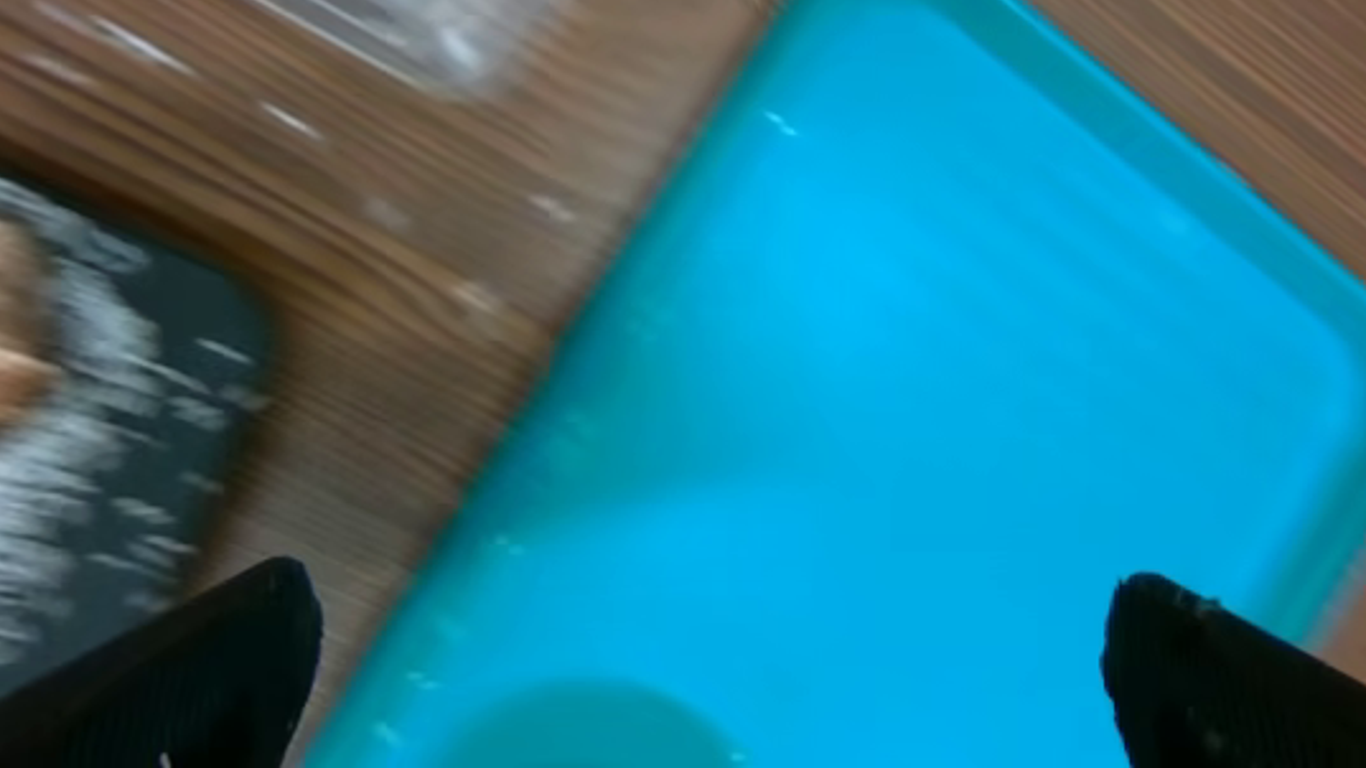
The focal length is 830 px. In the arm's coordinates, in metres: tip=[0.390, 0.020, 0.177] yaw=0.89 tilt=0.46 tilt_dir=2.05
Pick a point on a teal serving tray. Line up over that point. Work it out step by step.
Teal serving tray: at (970, 372)
Where the gripper would land: (605, 395)
Error right in the picture ≈ 0.131 m
Error up in the picture ≈ 0.006 m
Picture right, in the arm's axes = (cos(yaw), sin(yaw)) = (cos(0.89), sin(0.89)) = (0.629, 0.777)
Picture up, in the arm's axes = (-sin(yaw), cos(yaw)) = (-0.777, 0.629)
Move = error right * picture right + error up * picture up = 0.131 * (0.629, 0.777) + 0.006 * (-0.777, 0.629) = (0.078, 0.106) m
Goal = tip + move = (0.390, 0.020) + (0.078, 0.106) = (0.468, 0.126) m
Distance to move = sqrt(0.078^2 + 0.106^2) = 0.132 m
Already lined up (within 0.02 m)? 0.132 >= 0.02, so no
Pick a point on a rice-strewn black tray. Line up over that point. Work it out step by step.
Rice-strewn black tray: at (31, 591)
Where the gripper would land: (605, 395)
Error right in the picture ≈ -0.166 m
Error up in the picture ≈ -0.055 m
Picture right, in the arm's axes = (cos(yaw), sin(yaw)) = (cos(0.89), sin(0.89)) = (0.629, 0.777)
Picture up, in the arm's axes = (-sin(yaw), cos(yaw)) = (-0.777, 0.629)
Move = error right * picture right + error up * picture up = -0.166 * (0.629, 0.777) + (-0.055) * (-0.777, 0.629) = (-0.062, -0.164) m
Goal = tip + move = (0.390, 0.020) + (-0.062, -0.164) = (0.328, -0.144) m
Distance to move = sqrt((-0.062)^2 + (-0.164)^2) = 0.175 m
Already lined up (within 0.02 m)? 0.175 >= 0.02, so no
